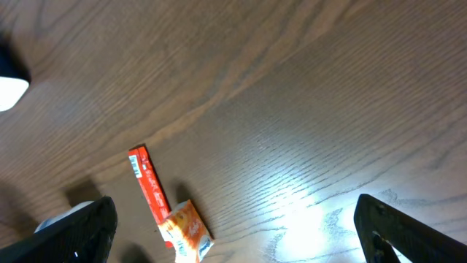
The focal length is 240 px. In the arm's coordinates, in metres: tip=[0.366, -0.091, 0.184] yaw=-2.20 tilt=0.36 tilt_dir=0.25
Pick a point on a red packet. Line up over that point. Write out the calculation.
Red packet: pixel (144, 172)
Spot straight below the gripper: (278, 129)
Offset right in the image ≈ -0.184 m
Offset up in the image ≈ -0.073 m
Image right, in the arm's axes = (cos(yaw), sin(yaw)) = (cos(-2.20), sin(-2.20)) = (-0.589, -0.808)
Image up, in the arm's axes = (-sin(yaw), cos(yaw)) = (0.808, -0.589)
Move = offset right · image right + offset up · image up = -0.184 · (-0.589, -0.808) + (-0.073) · (0.808, -0.589) = (0.049, 0.192) m
Target = tip + move = (0.366, -0.091) + (0.049, 0.192) = (0.415, 0.101) m
Distance to move = √(0.049² + 0.192²) = 0.198 m
Lined up already (within 0.02 m)? 0.198 ≥ 0.02, so no
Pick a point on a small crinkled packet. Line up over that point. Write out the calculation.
Small crinkled packet: pixel (184, 230)
Spot straight below the gripper: (278, 129)
Offset right in the image ≈ -0.106 m
Offset up in the image ≈ -0.129 m
Image right, in the arm's axes = (cos(yaw), sin(yaw)) = (cos(-2.20), sin(-2.20)) = (-0.589, -0.808)
Image up, in the arm's axes = (-sin(yaw), cos(yaw)) = (0.808, -0.589)
Move = offset right · image right + offset up · image up = -0.106 · (-0.589, -0.808) + (-0.129) · (0.808, -0.589) = (-0.042, 0.162) m
Target = tip + move = (0.366, -0.091) + (-0.042, 0.162) = (0.324, 0.071) m
Distance to move = √((-0.042)² + 0.162²) = 0.167 m
Lined up already (within 0.02 m)? 0.167 ≥ 0.02, so no
